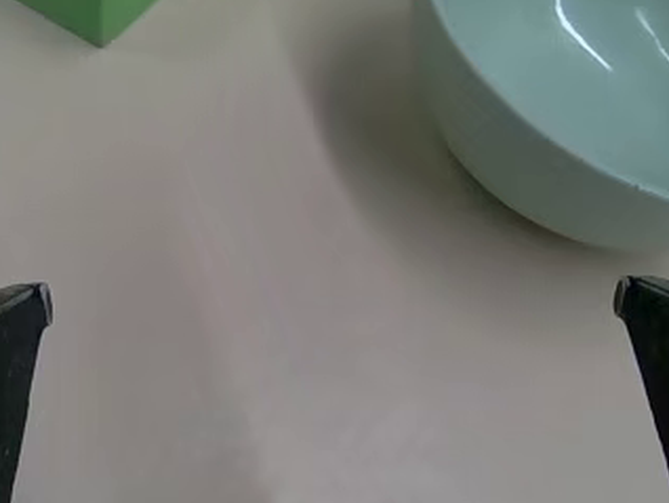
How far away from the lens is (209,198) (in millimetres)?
228

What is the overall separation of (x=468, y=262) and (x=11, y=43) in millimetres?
147

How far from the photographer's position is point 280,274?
22.1cm

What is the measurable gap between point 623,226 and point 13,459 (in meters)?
0.155

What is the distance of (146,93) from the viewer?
0.790 feet

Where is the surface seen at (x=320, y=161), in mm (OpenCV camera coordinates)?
(-4, -26, 242)

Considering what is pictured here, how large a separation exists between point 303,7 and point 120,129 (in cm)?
7.9

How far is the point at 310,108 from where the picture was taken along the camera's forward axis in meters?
0.251

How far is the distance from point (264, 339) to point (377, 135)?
0.250 feet

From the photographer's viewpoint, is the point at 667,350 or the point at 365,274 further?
the point at 365,274

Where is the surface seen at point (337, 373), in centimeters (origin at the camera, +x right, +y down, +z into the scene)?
(0.1, 3.1, 21.1)

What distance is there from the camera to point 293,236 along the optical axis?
228 millimetres

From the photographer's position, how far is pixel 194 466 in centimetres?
19.2

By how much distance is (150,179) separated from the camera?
227mm

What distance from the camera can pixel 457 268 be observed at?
23.4cm

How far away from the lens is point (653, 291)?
99mm

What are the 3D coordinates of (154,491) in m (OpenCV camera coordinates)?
(-0.041, 0.054, 0.187)

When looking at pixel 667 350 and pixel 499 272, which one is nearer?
pixel 667 350

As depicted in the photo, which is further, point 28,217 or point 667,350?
point 28,217

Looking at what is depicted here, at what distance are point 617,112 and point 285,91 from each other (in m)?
0.107

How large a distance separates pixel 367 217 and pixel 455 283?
0.031m
